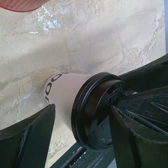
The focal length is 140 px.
What distance separates the cup at (64, 92) from the camera in cm? -> roughly 16.6 centimetres
between pixel (43, 18) and pixel (145, 28) which is further from camera -> pixel (145, 28)
How far off is pixel (91, 19) from the cup at (64, 92) in cm? -> roughly 16.1 centimetres
Which of these is closer to the viewer: pixel (118, 137) or pixel (159, 137)? -> pixel (159, 137)
Work out which of pixel (111, 38) and pixel (91, 19) is closer to the camera. -> pixel (91, 19)
